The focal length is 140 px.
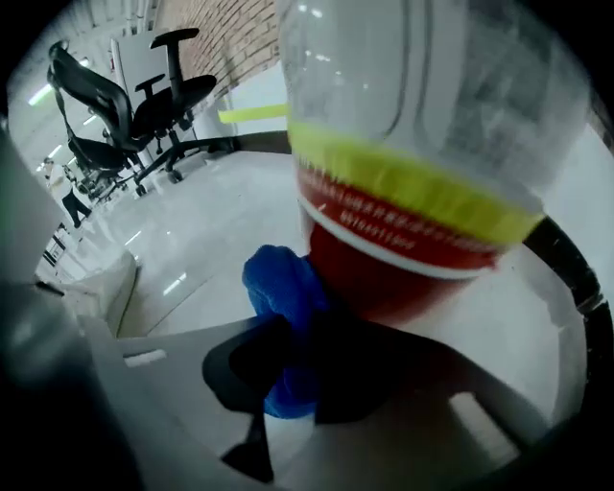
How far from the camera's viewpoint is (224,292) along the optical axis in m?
0.165

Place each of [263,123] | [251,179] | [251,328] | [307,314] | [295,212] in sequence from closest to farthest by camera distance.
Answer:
[251,328] < [307,314] < [295,212] < [251,179] < [263,123]

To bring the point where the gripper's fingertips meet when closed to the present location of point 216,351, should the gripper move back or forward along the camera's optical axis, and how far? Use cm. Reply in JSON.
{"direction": "back", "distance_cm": 5.7}

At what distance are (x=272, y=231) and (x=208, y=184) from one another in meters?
0.368

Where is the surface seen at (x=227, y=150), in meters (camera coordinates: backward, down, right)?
(-0.702, -0.529, -0.444)

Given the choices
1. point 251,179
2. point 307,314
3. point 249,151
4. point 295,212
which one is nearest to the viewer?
point 307,314

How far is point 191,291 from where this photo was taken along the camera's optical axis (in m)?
0.166

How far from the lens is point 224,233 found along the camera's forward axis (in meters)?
0.242

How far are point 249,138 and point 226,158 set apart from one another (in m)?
0.151

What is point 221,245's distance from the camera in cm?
22.2

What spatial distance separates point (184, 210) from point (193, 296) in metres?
0.288

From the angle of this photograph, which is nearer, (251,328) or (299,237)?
(251,328)

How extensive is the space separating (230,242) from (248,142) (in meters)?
0.633

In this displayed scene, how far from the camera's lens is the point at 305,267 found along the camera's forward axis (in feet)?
0.341

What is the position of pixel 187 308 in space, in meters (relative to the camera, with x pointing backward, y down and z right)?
(-0.149, 0.087, -0.152)

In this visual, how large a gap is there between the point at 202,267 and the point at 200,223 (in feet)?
0.415

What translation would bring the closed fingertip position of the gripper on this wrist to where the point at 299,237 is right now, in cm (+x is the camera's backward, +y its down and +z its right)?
(-11.4, -6.0, -0.1)

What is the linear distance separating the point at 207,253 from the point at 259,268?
16.6cm

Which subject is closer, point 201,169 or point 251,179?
point 251,179

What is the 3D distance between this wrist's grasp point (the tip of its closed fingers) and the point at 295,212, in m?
0.190

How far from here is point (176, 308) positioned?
0.484 feet

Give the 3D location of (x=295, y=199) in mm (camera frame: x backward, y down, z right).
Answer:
(-292, -86, -20)

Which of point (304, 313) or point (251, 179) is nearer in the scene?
point (304, 313)

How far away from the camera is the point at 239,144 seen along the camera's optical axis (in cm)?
65.8

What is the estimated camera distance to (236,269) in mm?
187

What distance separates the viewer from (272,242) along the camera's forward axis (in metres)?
0.219
